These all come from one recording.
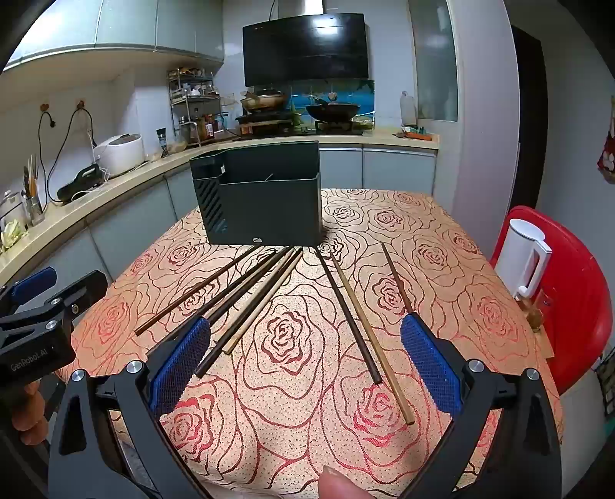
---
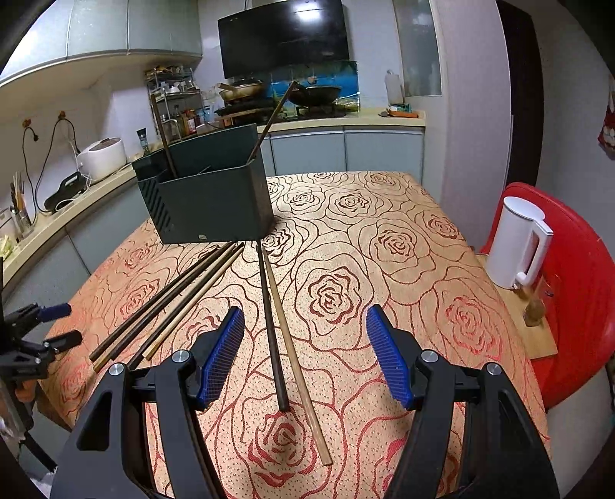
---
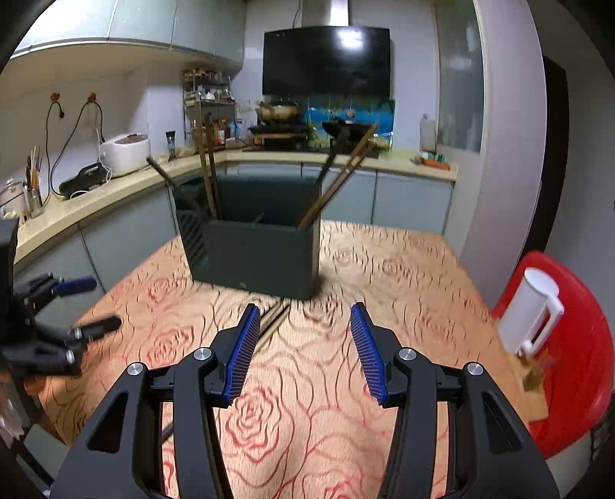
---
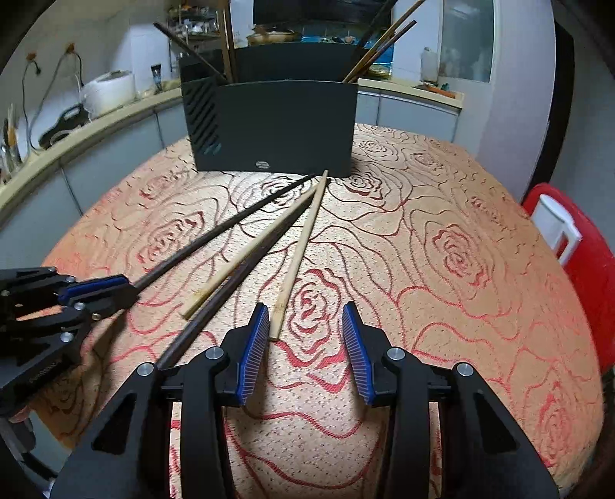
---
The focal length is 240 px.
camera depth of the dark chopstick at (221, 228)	20 cm
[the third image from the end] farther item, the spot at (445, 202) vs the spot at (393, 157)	The spot at (393, 157)
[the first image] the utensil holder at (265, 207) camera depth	36 cm
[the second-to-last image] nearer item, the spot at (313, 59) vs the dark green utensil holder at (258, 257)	The dark green utensil holder at (258, 257)
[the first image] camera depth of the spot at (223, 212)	38 cm
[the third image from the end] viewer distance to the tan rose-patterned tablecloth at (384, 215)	37 cm
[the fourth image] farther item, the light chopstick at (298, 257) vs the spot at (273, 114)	The spot at (273, 114)
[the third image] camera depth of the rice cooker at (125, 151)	81 cm
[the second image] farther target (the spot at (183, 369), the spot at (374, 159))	The spot at (374, 159)
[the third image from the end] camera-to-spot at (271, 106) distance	132 cm
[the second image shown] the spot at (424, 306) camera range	21 cm
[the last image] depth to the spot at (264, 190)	24 cm
